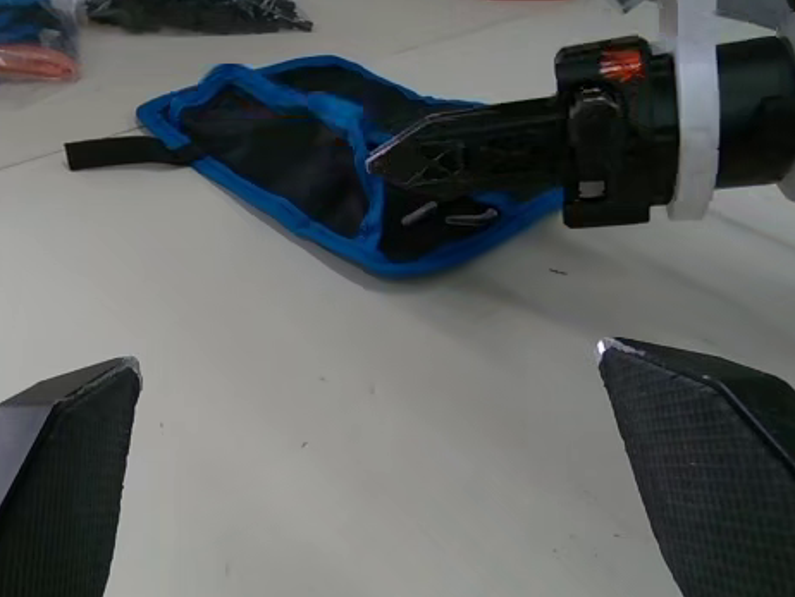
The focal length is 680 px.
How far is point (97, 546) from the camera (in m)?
0.082
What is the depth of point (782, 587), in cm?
6.3
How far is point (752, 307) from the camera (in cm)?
27.3
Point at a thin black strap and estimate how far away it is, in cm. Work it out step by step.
Pixel: (119, 148)
Endpoints: (66, 154), (198, 149)
Span in the image = sqrt((198 - 66)^2 + (154 - 149)^2) = 132 px
Physical span: about 6.1 cm
Depth = focal length * physical span / span in the image = 680 * 6.1 / 132 = 31.4 cm
